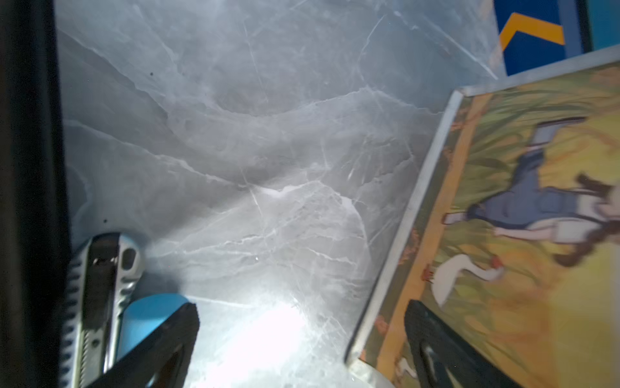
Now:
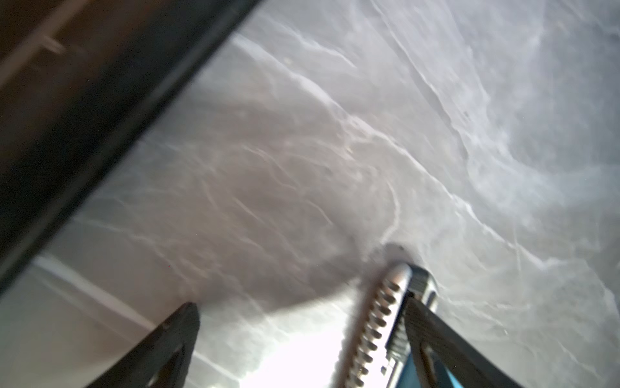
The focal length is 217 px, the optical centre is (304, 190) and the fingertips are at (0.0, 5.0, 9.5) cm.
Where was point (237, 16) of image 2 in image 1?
out of view
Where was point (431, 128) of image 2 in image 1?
[108, 93]
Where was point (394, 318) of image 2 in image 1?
[82, 292]
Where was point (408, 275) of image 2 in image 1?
[88, 246]
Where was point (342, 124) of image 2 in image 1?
out of view
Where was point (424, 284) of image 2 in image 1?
[118, 247]
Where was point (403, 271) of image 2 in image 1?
[87, 243]
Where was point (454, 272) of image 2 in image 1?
[182, 225]
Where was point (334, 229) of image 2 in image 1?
out of view
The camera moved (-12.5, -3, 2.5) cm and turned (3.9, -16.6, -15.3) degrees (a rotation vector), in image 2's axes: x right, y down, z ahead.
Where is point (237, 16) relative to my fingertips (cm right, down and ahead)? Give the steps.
Same point in image 1: out of view, so can't triangulate
Depth by eye ≈ 9.7 cm
Right of the camera ≈ -3.0 cm
Down from the camera ≈ -7.3 cm
Offset = (right, down, depth) - fingertips = (-3.0, -7.3, 9.7) - (0.0, 5.0, 9.5) = (-3.0, -12.3, 0.2) cm
Would closing now pinch that exact spot? no
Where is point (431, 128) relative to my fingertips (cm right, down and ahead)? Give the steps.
Same point in image 1: (108, 93)
Lens distortion: small
With the camera's turn undone = (108, 93) rotated by (-3.9, 16.6, 15.3) degrees = (226, 93)
Disparity in x = 226 - 431 = -205 px
Pixels from centre = 226 - 304 = -78 px
Depth = (focal length * move right - pixels from centre * move ahead) / disparity = (217 * (-12.5) - (-78) * 2.5) / (-205) = (-2712.5 - (-195)) / (-205) = -2517.5 / (-205) = 12.3 cm
Right of the camera ≈ 7.2 cm
Down from the camera ≈ -3.3 cm
Offset = (right, down, depth) - fingertips = (7.2, -3.3, 12.3) - (0.0, 5.0, 9.5) = (7.2, -8.3, 2.8) cm
Would closing now pinch that exact spot? no
